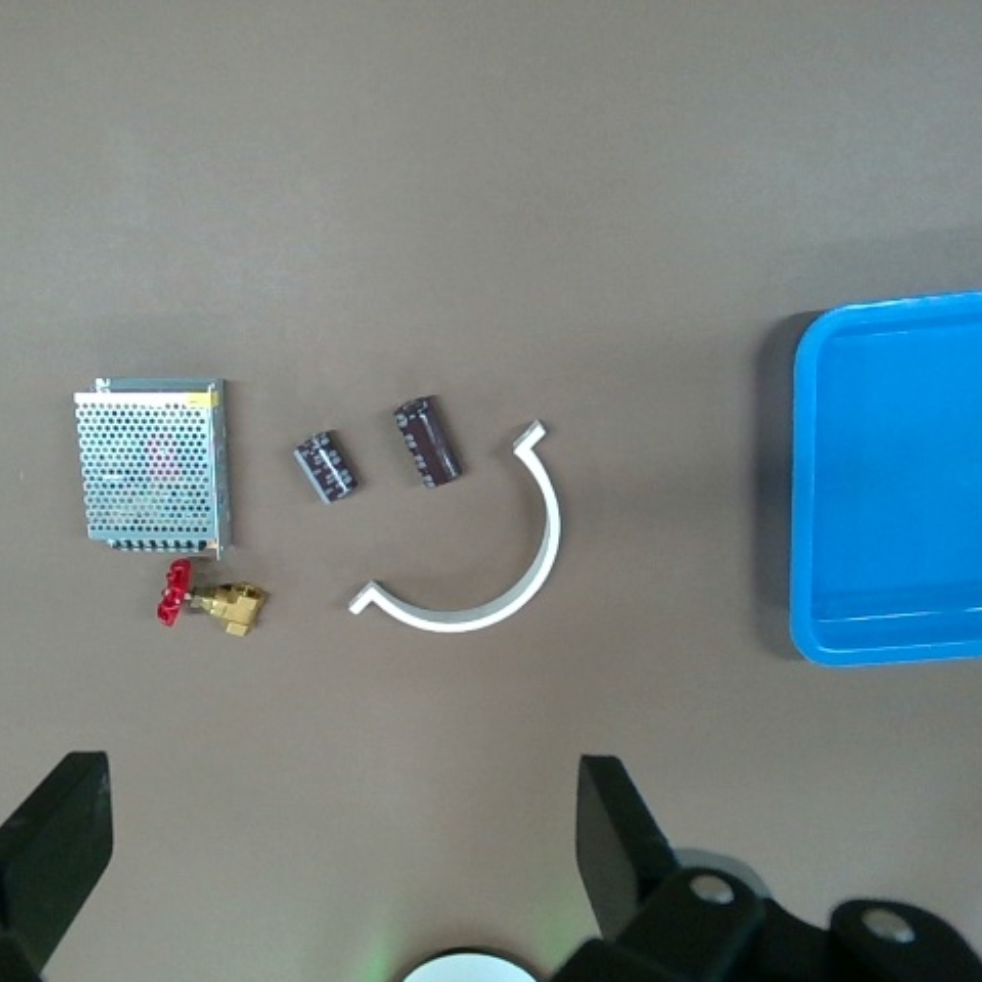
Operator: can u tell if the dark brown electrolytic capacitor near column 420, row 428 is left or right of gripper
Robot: Right
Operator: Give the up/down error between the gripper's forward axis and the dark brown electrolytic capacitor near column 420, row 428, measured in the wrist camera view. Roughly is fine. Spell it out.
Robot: Up: seventy-seven millimetres
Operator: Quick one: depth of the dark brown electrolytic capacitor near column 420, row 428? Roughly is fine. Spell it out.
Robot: Five hundred seventy-two millimetres
